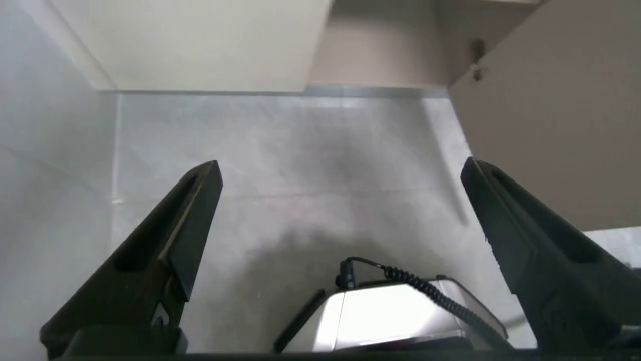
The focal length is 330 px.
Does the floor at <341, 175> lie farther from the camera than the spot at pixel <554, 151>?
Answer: yes
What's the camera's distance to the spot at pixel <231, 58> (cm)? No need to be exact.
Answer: 60 centimeters
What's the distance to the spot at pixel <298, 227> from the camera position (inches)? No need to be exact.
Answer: 31 inches
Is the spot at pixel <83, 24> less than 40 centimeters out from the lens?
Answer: no
